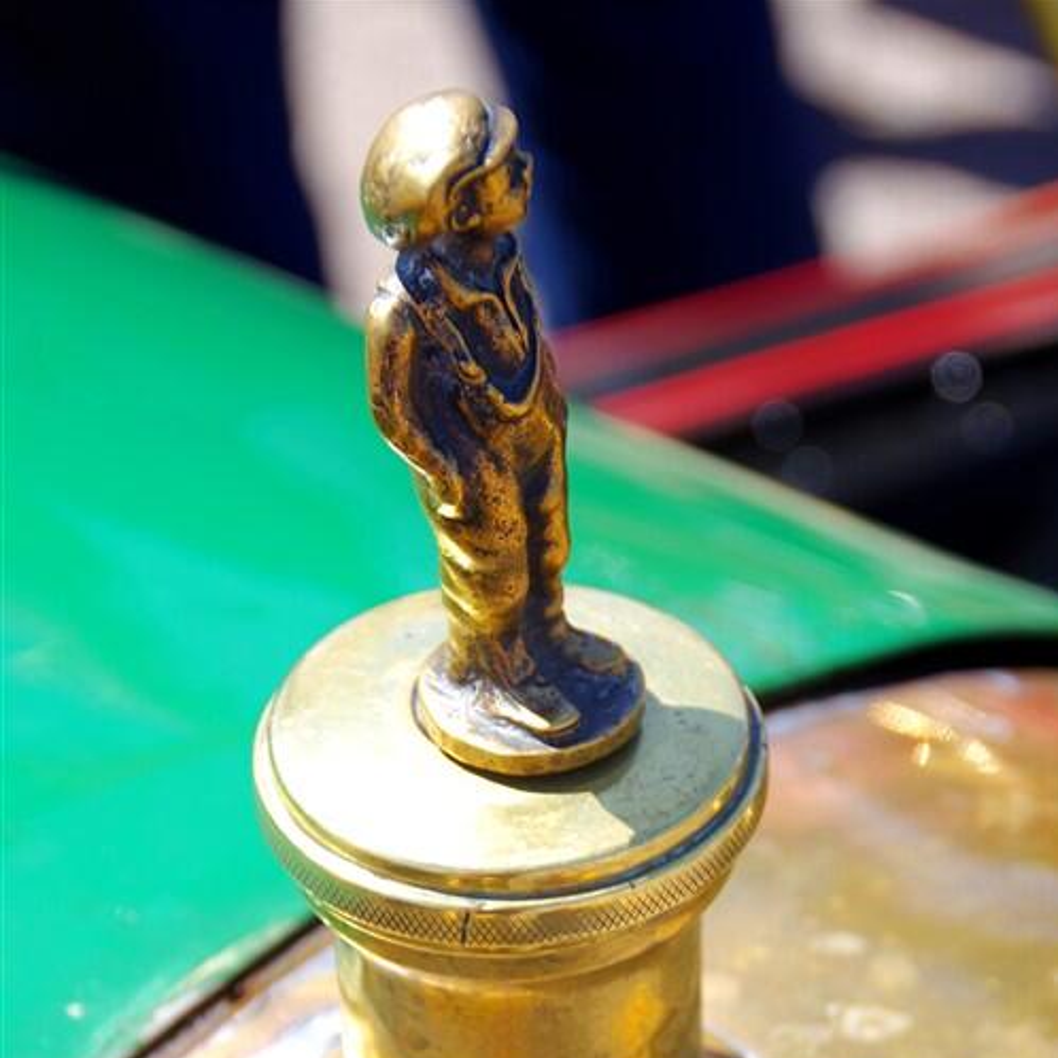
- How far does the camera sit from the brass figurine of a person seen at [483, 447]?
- 48.7 centimetres
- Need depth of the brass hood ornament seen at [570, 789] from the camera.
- 51.2 centimetres
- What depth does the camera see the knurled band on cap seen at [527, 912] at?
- 49.9 centimetres
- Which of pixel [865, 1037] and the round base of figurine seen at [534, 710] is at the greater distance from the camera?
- pixel [865, 1037]
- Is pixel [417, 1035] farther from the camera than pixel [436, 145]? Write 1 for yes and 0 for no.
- 1
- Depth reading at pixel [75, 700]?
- 66.7 centimetres
